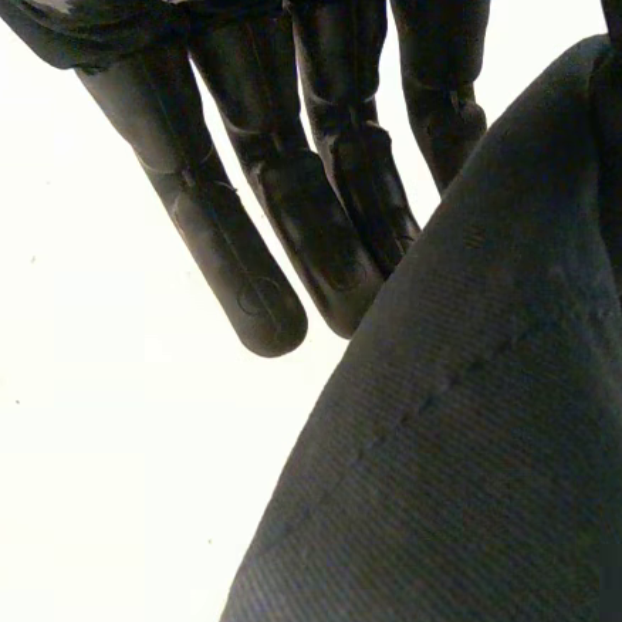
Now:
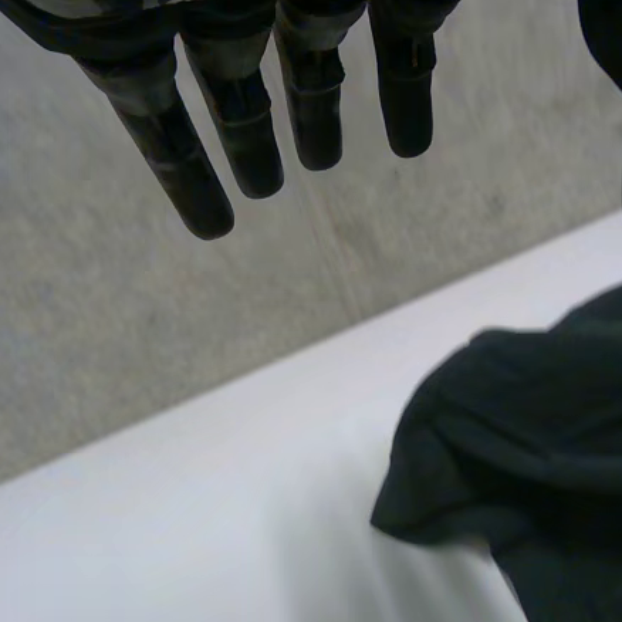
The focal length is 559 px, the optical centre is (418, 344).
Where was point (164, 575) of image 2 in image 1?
out of view
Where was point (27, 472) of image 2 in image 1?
out of view
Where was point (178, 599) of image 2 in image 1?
out of view
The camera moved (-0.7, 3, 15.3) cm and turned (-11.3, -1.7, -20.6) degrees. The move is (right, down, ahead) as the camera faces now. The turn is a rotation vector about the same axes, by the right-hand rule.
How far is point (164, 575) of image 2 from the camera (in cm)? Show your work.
Match in image 1: out of view, so can't triangulate
Depth by eye ≈ 40.4 cm
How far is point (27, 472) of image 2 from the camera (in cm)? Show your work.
Match in image 1: out of view, so can't triangulate
Depth by eye ≈ 58.9 cm
